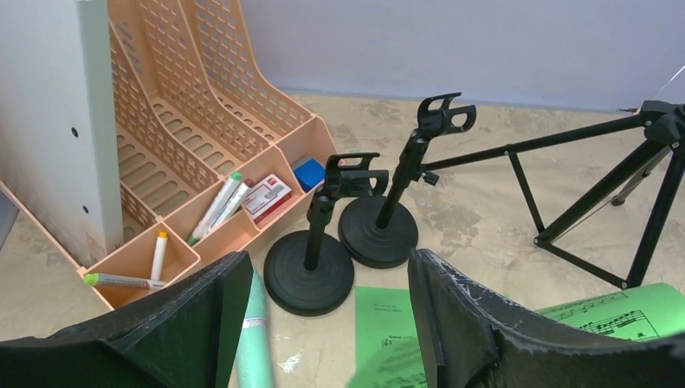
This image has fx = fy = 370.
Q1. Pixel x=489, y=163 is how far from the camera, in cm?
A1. 64.2

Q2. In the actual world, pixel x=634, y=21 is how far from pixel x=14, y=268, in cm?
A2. 102.1

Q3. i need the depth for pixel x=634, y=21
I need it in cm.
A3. 66.7

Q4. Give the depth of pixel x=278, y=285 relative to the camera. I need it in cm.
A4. 43.8

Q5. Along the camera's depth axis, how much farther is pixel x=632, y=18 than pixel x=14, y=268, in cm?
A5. 24.3

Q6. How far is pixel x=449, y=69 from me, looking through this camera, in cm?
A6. 70.5

